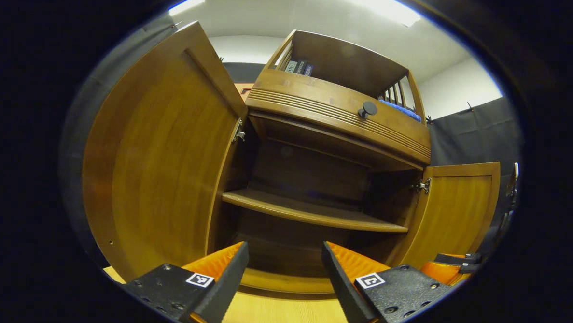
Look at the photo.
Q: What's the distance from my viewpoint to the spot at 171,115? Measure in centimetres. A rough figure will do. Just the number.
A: 12
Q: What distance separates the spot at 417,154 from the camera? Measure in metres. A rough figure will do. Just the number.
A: 0.33
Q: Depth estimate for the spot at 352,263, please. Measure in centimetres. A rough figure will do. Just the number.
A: 8
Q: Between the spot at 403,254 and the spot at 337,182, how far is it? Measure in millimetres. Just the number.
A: 434
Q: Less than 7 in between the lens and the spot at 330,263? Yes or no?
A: Yes
